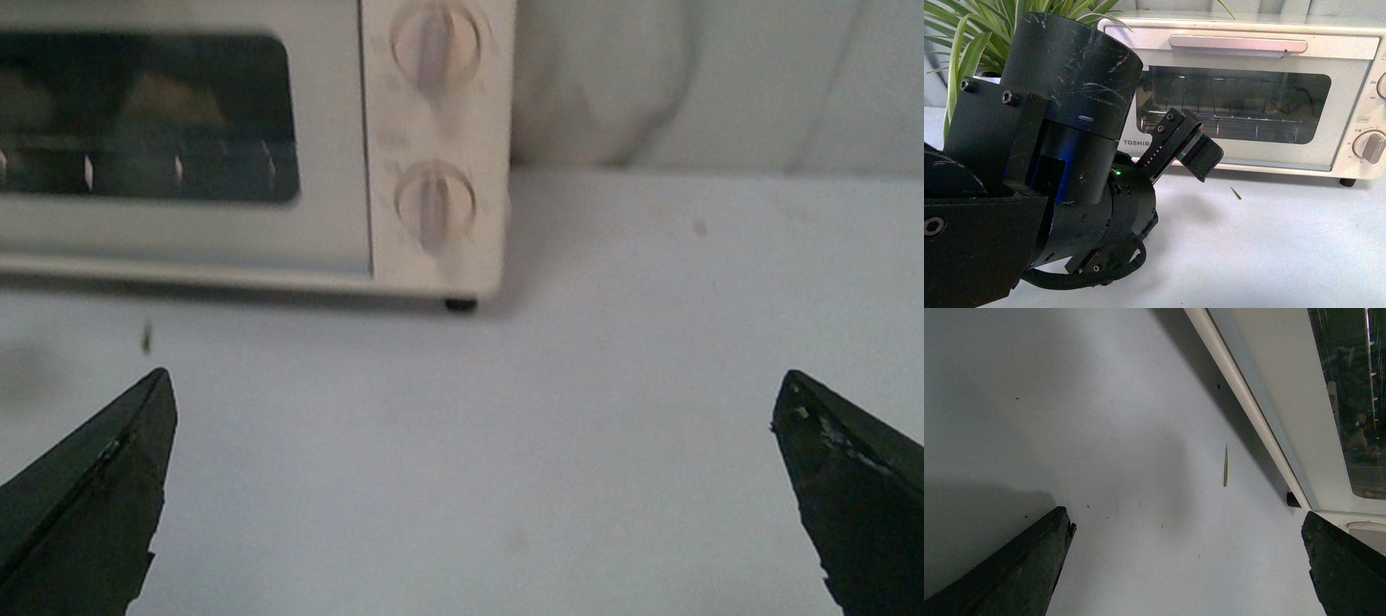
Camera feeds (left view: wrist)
Q1. how much further forward from fingertips to the knobs at [438, 47]
Measure in inches.
A1. 8.6

